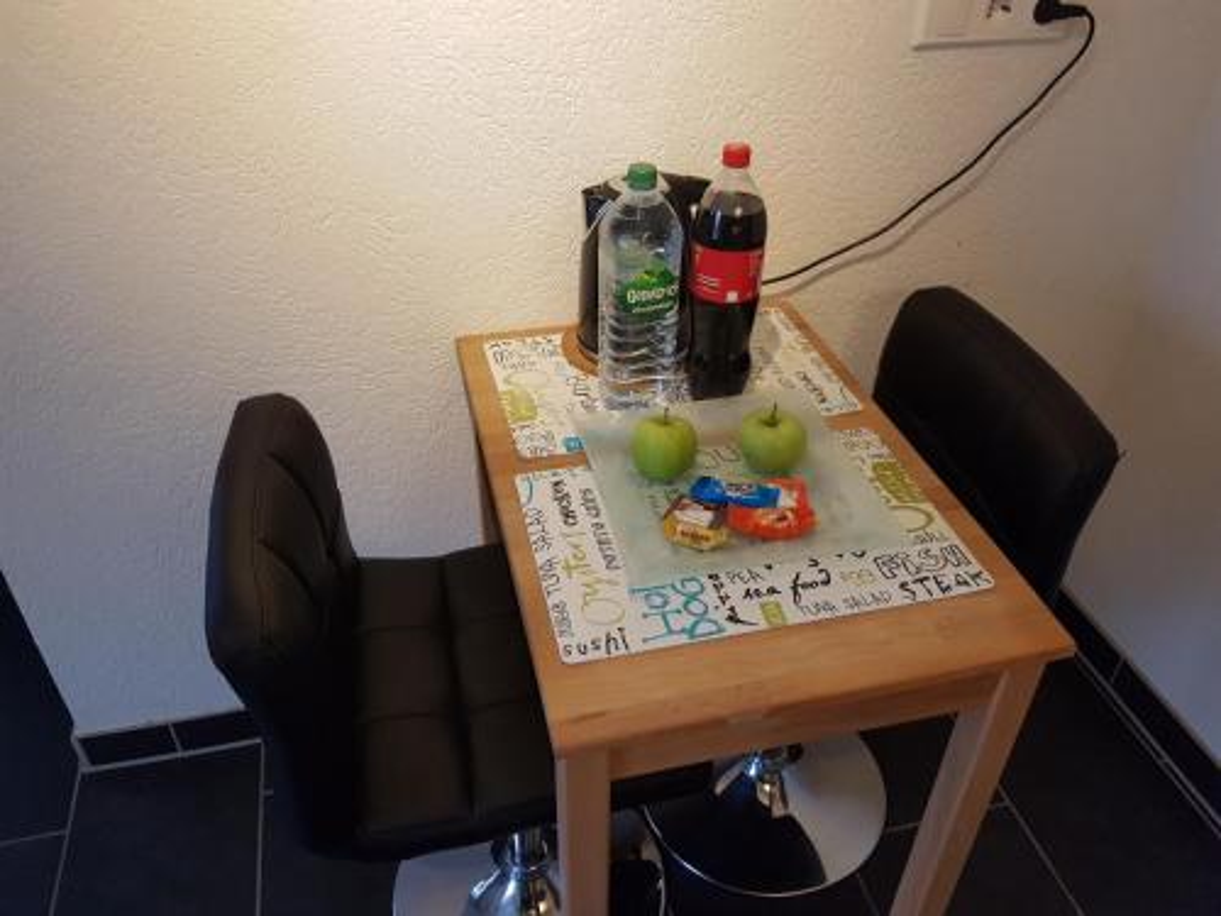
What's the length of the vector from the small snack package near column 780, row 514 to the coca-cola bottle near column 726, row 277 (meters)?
0.3m.
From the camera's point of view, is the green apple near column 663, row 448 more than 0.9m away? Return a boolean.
True
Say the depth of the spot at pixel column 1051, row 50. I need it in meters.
1.9m.
